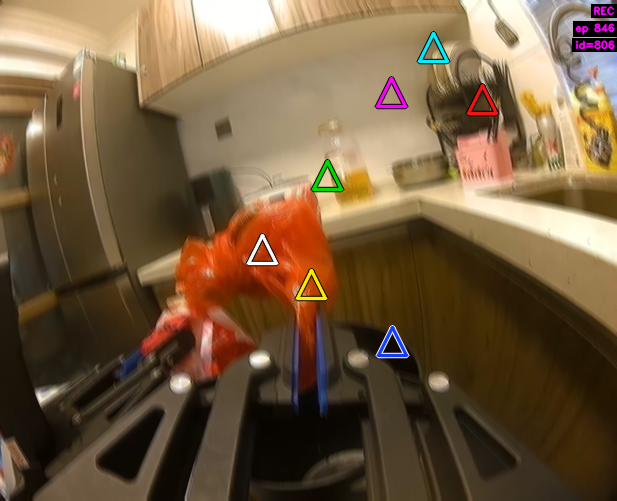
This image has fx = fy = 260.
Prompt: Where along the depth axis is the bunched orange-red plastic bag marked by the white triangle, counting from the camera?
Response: 0.140 metres

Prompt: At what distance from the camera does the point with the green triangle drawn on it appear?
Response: 1.186 metres

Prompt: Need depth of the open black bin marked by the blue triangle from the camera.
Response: 0.255 metres

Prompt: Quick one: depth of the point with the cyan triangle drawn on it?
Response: 0.923 metres

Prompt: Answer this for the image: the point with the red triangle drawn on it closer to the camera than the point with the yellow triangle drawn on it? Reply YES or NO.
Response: NO

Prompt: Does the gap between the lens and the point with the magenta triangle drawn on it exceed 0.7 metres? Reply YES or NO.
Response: YES

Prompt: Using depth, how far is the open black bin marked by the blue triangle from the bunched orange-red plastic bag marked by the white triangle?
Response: 0.190 metres

